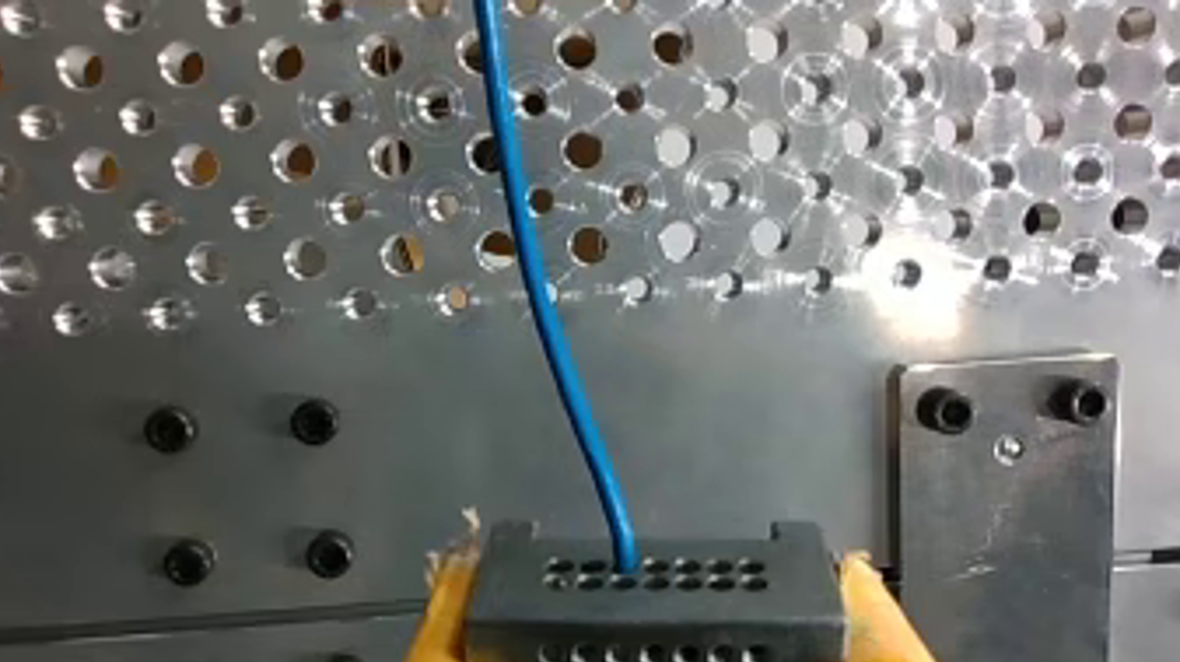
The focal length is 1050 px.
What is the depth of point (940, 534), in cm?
24.4
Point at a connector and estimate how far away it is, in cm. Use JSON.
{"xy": [656, 607], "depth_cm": 11.3}
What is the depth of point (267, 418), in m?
0.232
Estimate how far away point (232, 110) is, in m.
0.218
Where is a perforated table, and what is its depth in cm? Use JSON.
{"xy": [103, 173], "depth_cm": 21.9}
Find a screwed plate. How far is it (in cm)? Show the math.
Pixel: (1003, 541)
Edge pixels: (891, 562), (1111, 562)
Size in pixels = 1111 - 891 = 220 px
Physical size ≈ 5.2 cm
Distance from the camera = focal length · physical size / size in pixels = 1050 · 5.2 / 220 = 24.8 cm
